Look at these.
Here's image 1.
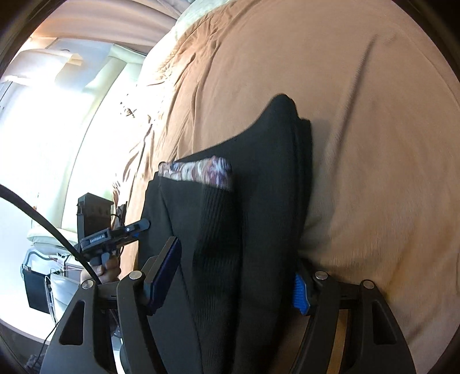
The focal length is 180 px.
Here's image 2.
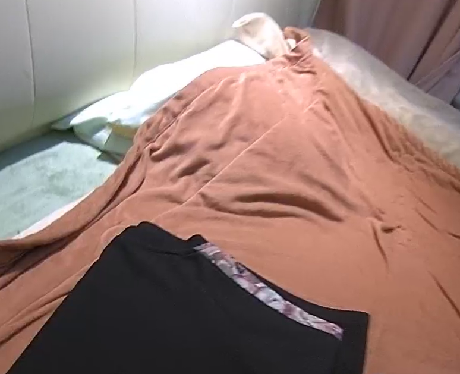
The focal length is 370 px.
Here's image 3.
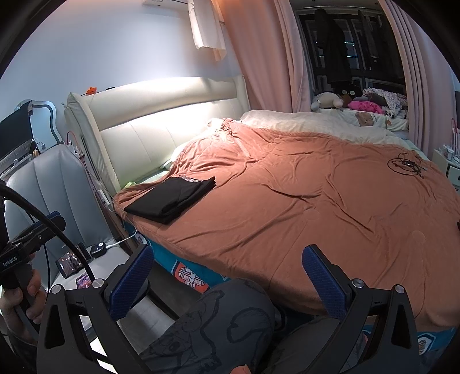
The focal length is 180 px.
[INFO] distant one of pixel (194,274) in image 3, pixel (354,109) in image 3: Pixel (354,109) in image 3
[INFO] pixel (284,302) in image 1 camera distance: 89 millimeters
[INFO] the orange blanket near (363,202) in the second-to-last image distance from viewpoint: 656 millimeters
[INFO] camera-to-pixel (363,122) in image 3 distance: 1207 millimeters
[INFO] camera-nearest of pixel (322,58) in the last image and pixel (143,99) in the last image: Pixel (143,99) in the last image
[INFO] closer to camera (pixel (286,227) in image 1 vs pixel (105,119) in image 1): Pixel (286,227) in image 1
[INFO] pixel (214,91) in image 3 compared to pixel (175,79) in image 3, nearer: Pixel (175,79) in image 3
